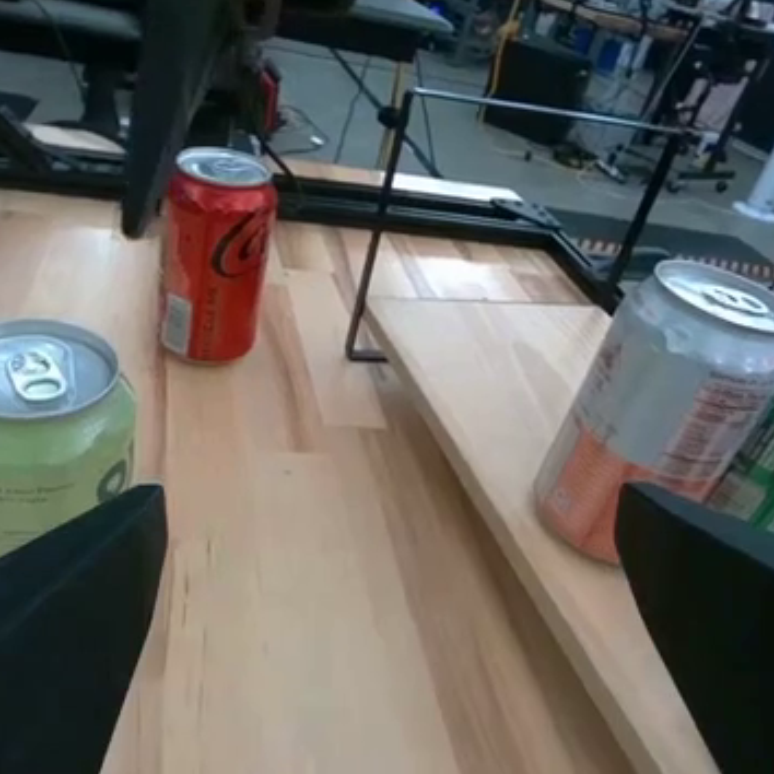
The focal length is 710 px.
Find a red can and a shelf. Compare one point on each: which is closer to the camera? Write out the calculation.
Red can: pixel (217, 250), depth ≈ 40.4 cm
Shelf: pixel (517, 462), depth ≈ 36.1 cm
Comparison: 36.1 < 40.4
Closer to the camera: shelf
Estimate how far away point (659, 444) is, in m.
0.277
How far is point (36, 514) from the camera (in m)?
0.221
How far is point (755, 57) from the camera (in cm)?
380.8
